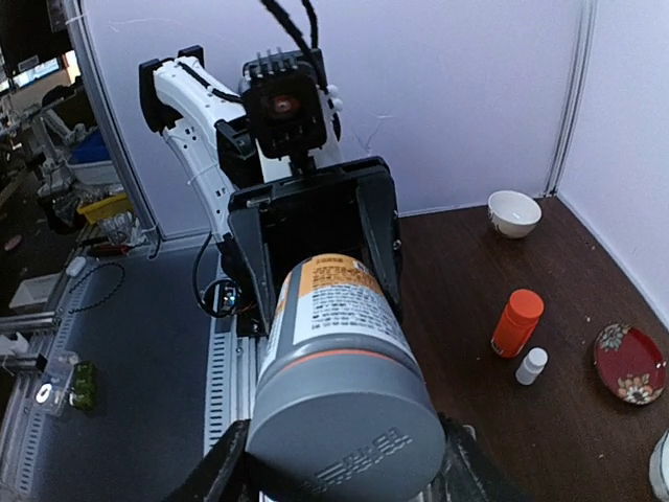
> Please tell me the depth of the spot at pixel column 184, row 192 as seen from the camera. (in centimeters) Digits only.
70.2
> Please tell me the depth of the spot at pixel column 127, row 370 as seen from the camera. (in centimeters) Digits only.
50.8
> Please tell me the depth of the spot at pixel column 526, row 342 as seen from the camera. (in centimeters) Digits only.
50.6
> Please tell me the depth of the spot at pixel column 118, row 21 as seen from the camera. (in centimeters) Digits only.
44.8
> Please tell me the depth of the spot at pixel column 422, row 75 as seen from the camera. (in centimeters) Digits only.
62.5
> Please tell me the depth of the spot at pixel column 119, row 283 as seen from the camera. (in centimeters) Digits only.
66.1
